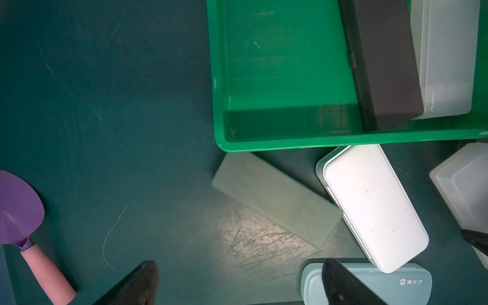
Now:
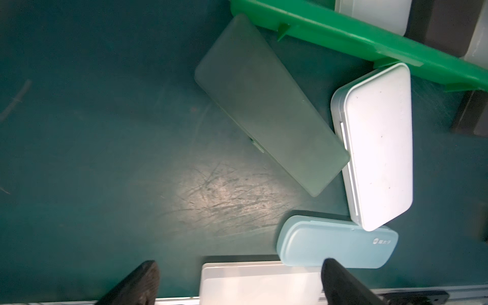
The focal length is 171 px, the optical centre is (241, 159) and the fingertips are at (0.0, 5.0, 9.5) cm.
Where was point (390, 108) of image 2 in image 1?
[367, 169]
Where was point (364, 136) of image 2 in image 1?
[349, 193]
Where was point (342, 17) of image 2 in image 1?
[294, 140]
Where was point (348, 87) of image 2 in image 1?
[324, 161]
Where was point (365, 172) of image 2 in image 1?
[362, 221]
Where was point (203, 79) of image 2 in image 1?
[218, 185]
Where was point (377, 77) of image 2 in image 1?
[344, 151]
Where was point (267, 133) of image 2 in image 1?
[267, 208]
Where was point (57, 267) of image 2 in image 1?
out of view
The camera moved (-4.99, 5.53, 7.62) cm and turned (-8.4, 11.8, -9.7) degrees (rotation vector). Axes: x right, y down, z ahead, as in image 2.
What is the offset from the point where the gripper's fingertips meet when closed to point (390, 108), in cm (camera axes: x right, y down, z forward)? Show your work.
Same point in image 1: (367, 169)
Lens distortion: small
Corrected for the turn = (367, 169) rotated by (8.4, -11.8, 9.7) degrees = (318, 160)
Disparity in x = 318 − 390 = -72 px
Pixels from centre = 318 − 241 = 77 px
Depth = (focal length × move right − pixels from centre × move ahead) ÷ disparity = (171 × (-4.99) − 77 × 7.62) ÷ (-72) = (-853.29 − 586.74) ÷ (-72) = -1440.03 ÷ (-72) = 20.0 cm
Right of the camera ≈ 17.5 cm
Down from the camera ≈ -5.7 cm
Offset = (right, down, depth) − fingertips = (17.5, -5.7, 20.0) − (0.0, 5.0, 9.5) = (17.5, -10.7, 10.5) cm
If I closed now, would that point be between the fingertips? no
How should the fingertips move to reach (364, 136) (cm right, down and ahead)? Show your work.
Same point in image 1: (349, 193)
Lens distortion: small
Corrected for the turn = (349, 193) rotated by (8.4, -11.8, 9.7) degrees = (299, 178)
Disparity in x = 299 − 364 = -65 px
Pixels from centre = 299 − 241 = 58 px
Depth = (focal length × move right − pixels from centre × move ahead) ÷ disparity = (171 × (-4.99) − 58 × 7.62) ÷ (-65) = (-853.29 − 441.96) ÷ (-65) = -1295.25 ÷ (-65) = 19.9 cm
Right of the camera = (x − centre x) × depth ÷ focal length = (364 − 241) × 19.9 ÷ 171 = 14.3 cm
Down from the camera = (y − centre y) × depth ÷ focal length = (136 − 159) × 19.9 ÷ 171 = -2.7 cm
Offset = (right, down, depth) − fingertips = (14.3, -2.7, 19.9) − (0.0, 5.0, 9.5) = (14.3, -7.7, 10.4) cm
If I closed now, would that point be between the fingertips? no
